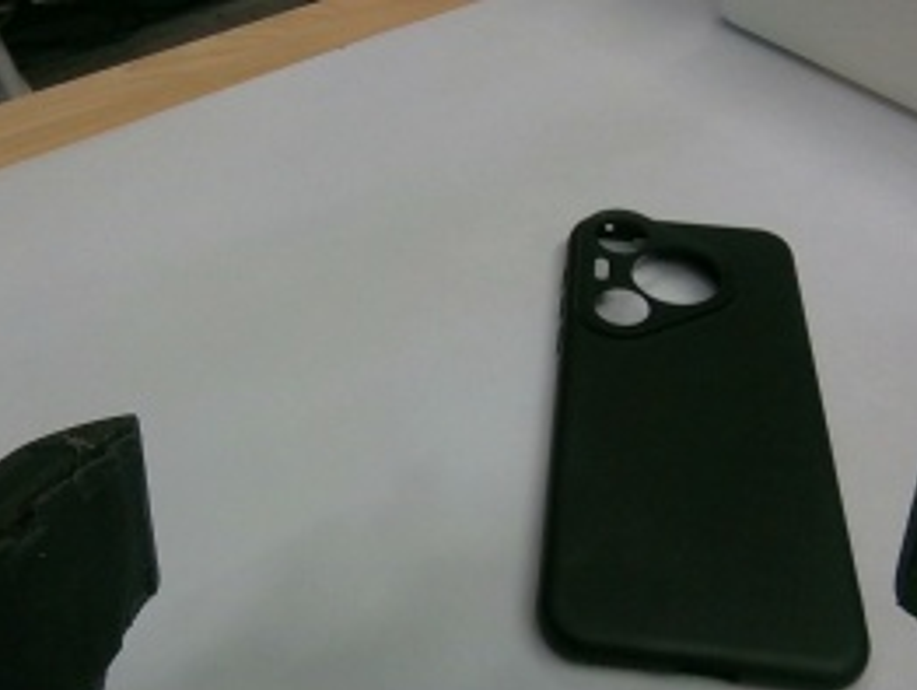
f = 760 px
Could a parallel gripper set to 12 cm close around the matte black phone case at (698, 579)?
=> Yes
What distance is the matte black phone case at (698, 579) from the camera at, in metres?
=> 0.187 m
